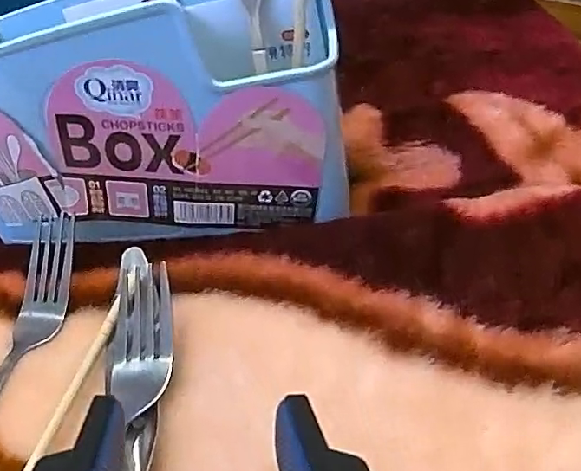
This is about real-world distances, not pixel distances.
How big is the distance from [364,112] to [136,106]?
139 millimetres

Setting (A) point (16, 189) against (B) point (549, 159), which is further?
(B) point (549, 159)

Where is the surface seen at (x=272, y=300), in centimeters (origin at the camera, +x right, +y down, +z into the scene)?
(-0.6, 2.4, 19.5)

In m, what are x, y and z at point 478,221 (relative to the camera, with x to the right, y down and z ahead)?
(0.077, -0.007, 0.207)

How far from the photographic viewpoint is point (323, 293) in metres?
0.20

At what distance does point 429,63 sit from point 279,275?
0.20 meters

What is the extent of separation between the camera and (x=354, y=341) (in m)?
0.18

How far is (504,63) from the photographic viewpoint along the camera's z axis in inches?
12.39

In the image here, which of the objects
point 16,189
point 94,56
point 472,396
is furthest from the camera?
point 16,189

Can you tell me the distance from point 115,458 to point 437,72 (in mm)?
294

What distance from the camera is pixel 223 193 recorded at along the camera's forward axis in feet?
0.72

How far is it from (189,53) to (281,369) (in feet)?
0.37

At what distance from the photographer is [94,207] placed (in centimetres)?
22.6

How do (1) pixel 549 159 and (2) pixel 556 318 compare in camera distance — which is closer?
(2) pixel 556 318

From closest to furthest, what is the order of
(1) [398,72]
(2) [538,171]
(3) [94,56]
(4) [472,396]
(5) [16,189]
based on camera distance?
(4) [472,396], (3) [94,56], (5) [16,189], (2) [538,171], (1) [398,72]

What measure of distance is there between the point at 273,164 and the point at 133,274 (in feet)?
0.23

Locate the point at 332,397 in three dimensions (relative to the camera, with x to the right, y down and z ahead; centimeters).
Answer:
(1.4, 5.0, 16.2)

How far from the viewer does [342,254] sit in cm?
20.9

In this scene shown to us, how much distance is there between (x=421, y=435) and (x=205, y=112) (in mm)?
135

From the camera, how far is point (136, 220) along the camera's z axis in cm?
23.0

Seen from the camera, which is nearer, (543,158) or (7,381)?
(7,381)

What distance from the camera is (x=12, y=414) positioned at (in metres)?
0.17

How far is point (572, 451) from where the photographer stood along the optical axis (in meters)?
0.13
